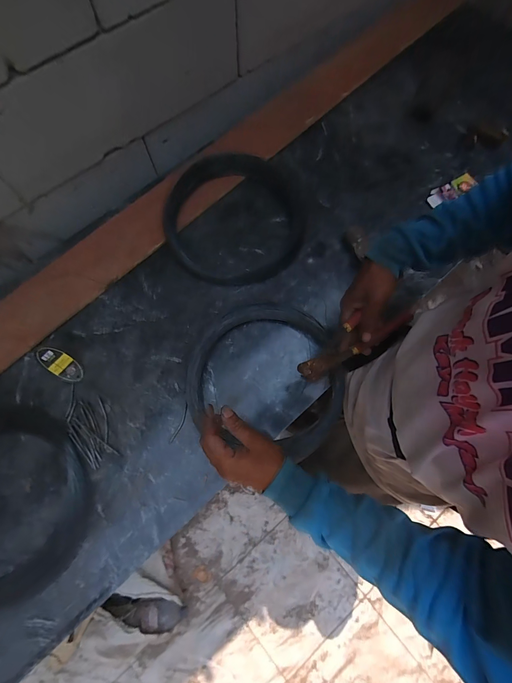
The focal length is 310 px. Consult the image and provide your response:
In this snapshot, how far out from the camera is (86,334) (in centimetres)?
61.6

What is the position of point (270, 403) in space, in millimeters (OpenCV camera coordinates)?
(27, 118, 582)

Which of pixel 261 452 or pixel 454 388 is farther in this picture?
pixel 261 452

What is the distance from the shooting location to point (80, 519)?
20.98 inches

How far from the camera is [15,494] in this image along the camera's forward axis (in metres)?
0.545

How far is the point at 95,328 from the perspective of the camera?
619 millimetres

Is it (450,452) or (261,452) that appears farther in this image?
(261,452)

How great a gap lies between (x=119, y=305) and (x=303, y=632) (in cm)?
131.7

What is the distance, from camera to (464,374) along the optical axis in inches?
10.93

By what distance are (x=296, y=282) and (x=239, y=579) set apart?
3.825ft

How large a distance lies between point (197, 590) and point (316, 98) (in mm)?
1828

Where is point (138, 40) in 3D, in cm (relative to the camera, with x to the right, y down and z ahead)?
(-21.4, -54.7, 55.7)

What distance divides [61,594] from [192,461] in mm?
293

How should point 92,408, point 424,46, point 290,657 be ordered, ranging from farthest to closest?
1. point 290,657
2. point 424,46
3. point 92,408

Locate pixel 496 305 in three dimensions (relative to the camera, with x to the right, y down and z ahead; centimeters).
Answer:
(20.4, -3.1, 25.9)

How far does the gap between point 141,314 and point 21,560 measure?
47.4 cm

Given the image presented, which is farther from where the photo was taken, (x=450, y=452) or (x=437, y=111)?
(x=437, y=111)

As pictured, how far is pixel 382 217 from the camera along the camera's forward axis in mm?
685

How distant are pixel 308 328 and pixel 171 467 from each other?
14.44 inches

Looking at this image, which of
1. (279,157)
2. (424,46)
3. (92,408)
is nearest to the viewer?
(92,408)

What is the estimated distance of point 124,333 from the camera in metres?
0.616

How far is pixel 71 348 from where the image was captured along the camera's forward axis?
0.606 metres

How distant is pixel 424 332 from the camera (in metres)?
0.393
